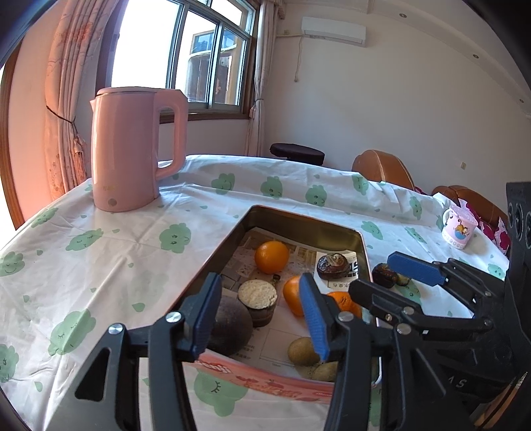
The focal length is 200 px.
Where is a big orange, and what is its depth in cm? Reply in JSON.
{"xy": [271, 256], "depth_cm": 21.0}
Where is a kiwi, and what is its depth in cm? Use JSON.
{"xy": [301, 353], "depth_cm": 12.3}
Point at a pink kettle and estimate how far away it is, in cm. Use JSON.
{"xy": [126, 171], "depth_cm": 27.5}
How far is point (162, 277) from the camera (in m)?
0.195
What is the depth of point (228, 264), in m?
0.226
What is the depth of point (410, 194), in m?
0.427
